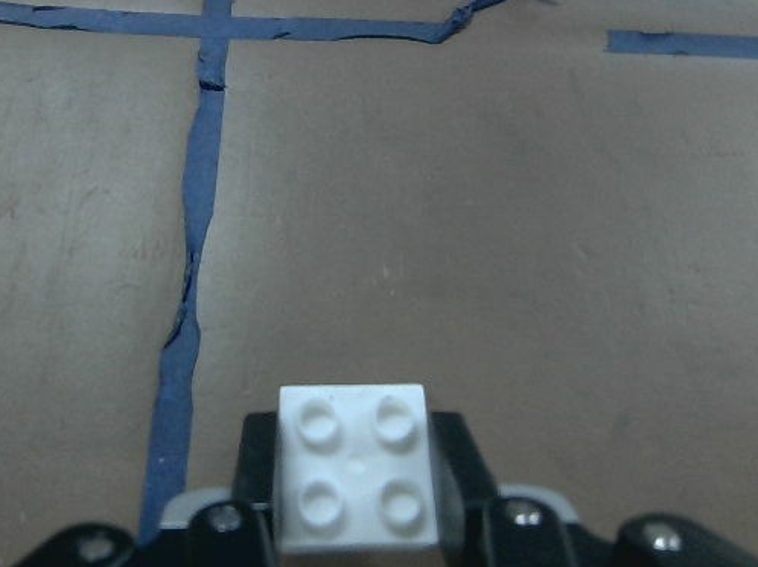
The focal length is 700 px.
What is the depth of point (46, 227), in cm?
20.4
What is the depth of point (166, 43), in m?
0.238
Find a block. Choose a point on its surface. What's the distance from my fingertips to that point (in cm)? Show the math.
Where the fingertips would meet: at (355, 463), depth ≈ 16.0 cm
Block: at (353, 485), depth ≈ 14.1 cm
Ahead = object depth - fingertip depth = 14.1 - 16.0 = -1.9 cm
Right of the fingertips ≈ -0.1 cm
Down from the fingertips ≈ -0.2 cm
Distance = √(ahead² + right² + down²) = √((-1.9)² + (-0.1)² + (-0.2)²) = 1.9 cm
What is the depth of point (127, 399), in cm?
18.1
